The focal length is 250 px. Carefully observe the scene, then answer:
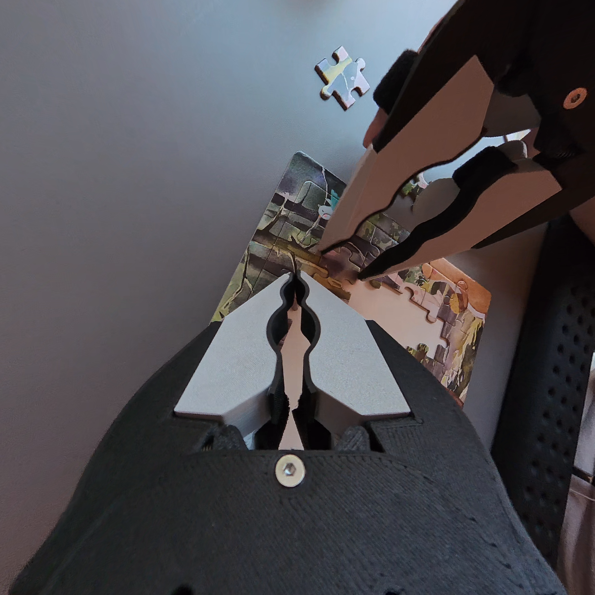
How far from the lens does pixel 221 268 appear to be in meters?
0.141

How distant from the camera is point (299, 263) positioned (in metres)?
0.159

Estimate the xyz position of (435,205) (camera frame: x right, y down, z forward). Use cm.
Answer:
(8.4, -5.6, 15.2)

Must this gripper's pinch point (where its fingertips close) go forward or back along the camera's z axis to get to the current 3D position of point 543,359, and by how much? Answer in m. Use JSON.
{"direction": "forward", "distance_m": 0.077}

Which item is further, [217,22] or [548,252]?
[548,252]

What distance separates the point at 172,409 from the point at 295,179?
145mm

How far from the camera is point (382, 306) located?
0.603 feet

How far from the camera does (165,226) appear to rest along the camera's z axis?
5.15 inches

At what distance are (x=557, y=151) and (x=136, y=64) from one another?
198 mm

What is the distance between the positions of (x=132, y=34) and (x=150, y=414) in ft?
0.602

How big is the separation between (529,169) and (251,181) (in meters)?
0.135

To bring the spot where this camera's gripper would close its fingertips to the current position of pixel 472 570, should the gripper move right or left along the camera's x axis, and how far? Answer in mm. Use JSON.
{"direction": "right", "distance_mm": 28}

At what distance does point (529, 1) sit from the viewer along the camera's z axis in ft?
0.244

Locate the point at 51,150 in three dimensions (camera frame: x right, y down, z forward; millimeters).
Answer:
(-112, -67, 114)

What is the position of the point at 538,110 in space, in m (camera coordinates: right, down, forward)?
(0.093, -0.072, 0.096)

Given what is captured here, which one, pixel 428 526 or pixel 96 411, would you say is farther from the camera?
pixel 96 411

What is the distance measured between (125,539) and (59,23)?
0.203 m

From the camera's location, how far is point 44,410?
109mm

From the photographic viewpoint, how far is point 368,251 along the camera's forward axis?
180 mm

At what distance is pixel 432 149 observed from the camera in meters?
0.104

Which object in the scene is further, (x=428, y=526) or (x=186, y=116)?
(x=186, y=116)

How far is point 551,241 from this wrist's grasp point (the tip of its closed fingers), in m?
0.293

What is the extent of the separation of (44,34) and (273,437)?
0.230m

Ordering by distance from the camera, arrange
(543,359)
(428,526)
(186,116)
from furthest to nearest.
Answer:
1. (543,359)
2. (186,116)
3. (428,526)

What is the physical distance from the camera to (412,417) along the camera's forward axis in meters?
0.064

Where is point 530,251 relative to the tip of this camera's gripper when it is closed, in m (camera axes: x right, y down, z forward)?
(0.245, -0.033, 0.109)

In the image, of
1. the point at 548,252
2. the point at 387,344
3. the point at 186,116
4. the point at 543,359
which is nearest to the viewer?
the point at 387,344
